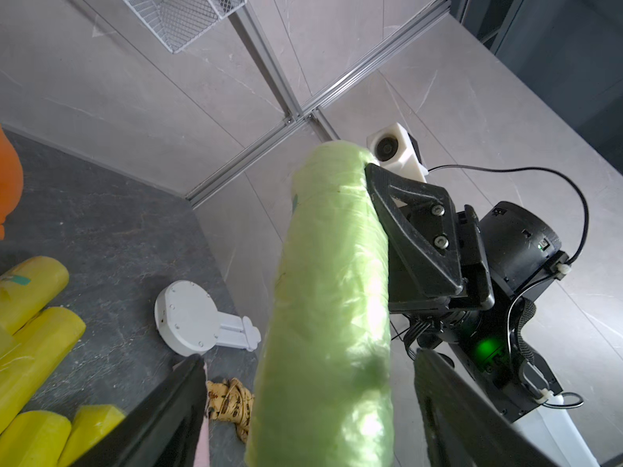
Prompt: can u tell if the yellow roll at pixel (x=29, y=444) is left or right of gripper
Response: To line up with the yellow roll at pixel (x=29, y=444), the gripper must shift left.

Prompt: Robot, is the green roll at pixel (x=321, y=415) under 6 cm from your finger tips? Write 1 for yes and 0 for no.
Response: 1

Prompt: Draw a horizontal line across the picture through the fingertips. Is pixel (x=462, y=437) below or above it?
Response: In the picture, pixel (x=462, y=437) is below the fingertips.

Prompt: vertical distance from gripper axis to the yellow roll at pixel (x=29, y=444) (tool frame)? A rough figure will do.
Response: According to the wrist camera, the yellow roll at pixel (x=29, y=444) sits relative to the claw's center line at 17 cm down.

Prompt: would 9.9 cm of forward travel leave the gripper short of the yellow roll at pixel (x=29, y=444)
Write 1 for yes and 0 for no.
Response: 0

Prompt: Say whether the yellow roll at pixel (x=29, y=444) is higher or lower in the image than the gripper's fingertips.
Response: The yellow roll at pixel (x=29, y=444) is lower in the image.

